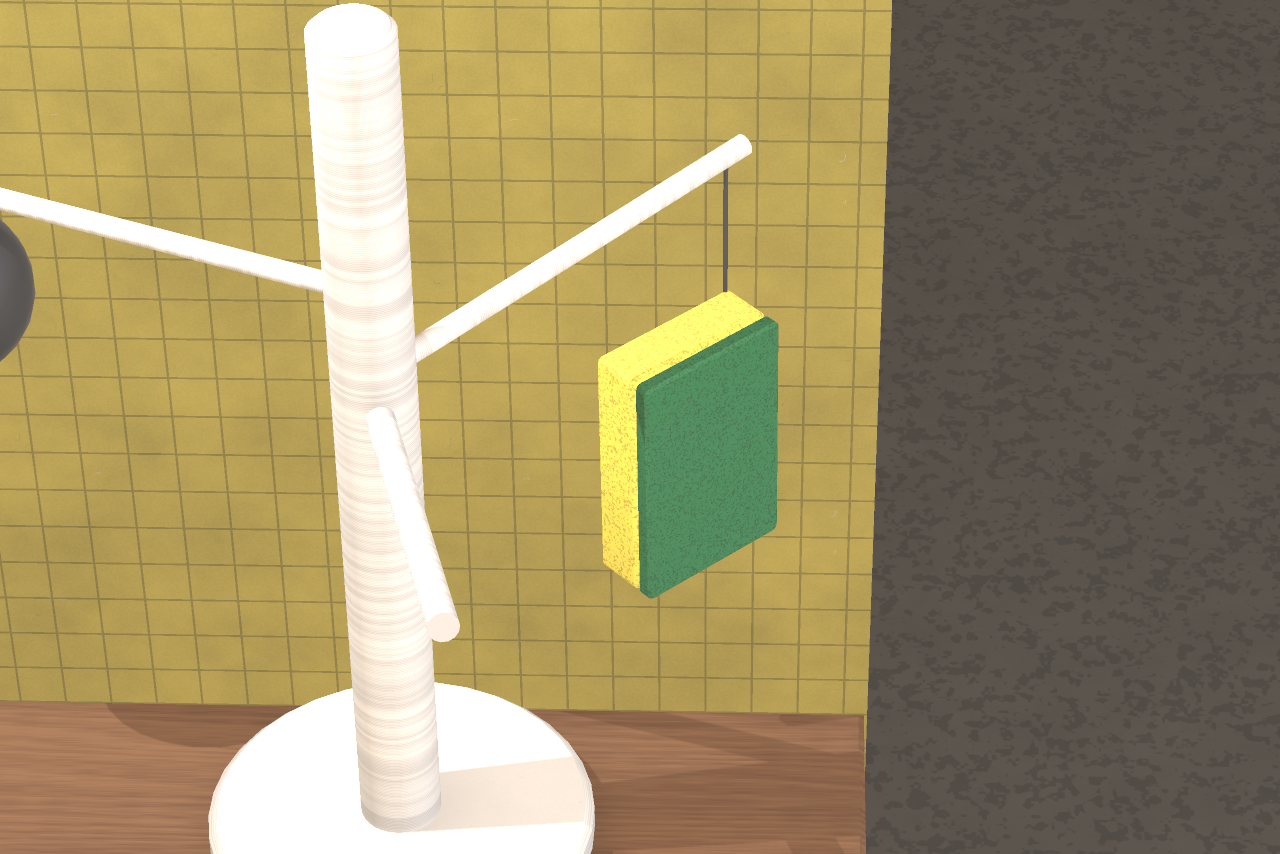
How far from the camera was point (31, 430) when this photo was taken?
5.296ft

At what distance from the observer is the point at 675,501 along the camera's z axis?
1.280m

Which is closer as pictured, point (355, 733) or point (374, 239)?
point (374, 239)

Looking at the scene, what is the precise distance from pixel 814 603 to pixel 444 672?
16.3 cm

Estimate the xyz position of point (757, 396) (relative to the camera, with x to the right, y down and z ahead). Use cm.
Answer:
(3.8, -1.0, 128.2)

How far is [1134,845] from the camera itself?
2491mm

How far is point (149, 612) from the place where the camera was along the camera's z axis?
1.673 metres

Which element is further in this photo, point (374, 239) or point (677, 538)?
point (677, 538)

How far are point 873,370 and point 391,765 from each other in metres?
0.381

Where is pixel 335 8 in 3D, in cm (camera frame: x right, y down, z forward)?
(-8.6, -11.9, 111.6)

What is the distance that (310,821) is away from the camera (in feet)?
4.236

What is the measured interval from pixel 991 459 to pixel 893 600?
0.560 ft

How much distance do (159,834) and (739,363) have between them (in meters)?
0.250

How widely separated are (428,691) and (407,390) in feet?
0.402

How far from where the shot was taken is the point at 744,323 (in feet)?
4.170

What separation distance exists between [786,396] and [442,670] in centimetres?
21.0

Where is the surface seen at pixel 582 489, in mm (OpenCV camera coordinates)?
(-24, 26, 1624)

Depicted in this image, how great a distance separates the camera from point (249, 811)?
1.295 metres

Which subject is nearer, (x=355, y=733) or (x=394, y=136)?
(x=394, y=136)

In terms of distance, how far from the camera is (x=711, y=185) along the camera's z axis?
1.527 metres

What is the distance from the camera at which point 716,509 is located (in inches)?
51.05
